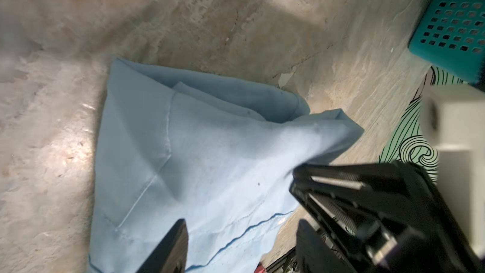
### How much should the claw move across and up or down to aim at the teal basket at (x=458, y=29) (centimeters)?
32.4 cm right; 5.5 cm up

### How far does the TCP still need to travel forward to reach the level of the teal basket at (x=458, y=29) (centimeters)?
25.4 cm

